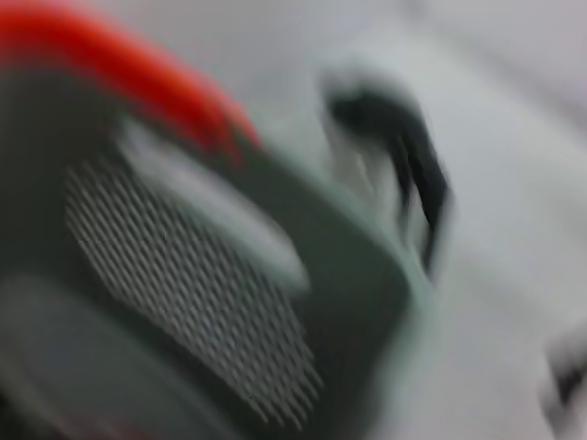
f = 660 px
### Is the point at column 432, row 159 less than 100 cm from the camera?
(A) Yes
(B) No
A

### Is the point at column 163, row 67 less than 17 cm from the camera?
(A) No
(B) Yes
A

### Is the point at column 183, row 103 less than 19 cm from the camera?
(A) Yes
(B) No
B

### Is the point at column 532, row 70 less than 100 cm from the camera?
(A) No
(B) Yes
B

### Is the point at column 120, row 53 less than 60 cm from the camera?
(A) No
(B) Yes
B

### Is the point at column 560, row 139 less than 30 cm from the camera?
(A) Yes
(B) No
B

